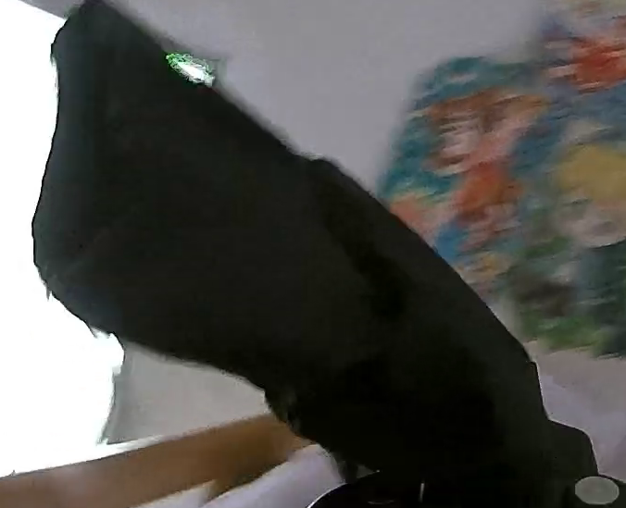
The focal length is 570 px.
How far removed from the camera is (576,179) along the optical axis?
71.4 cm

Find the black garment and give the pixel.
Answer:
(257, 254)

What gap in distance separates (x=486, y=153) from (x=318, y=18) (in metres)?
0.434

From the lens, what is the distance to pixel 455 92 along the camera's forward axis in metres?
0.827

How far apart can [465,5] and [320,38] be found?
28.0cm

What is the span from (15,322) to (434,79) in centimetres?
110.0

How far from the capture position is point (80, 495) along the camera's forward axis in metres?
0.385

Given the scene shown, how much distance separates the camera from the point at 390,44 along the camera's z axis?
0.902m

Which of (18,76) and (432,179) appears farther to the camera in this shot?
(18,76)

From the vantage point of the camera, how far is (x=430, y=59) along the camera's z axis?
856 millimetres

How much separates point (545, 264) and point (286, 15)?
2.248 feet

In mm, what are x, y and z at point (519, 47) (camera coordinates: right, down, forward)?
(299, -314, 768)

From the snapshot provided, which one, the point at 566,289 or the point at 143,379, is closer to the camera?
the point at 566,289

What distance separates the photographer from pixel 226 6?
114.1 centimetres

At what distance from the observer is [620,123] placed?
0.678 metres

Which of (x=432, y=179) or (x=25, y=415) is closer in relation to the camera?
(x=432, y=179)

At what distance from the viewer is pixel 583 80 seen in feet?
2.331

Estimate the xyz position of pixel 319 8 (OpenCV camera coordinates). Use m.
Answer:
(-0.008, -0.454, 0.996)
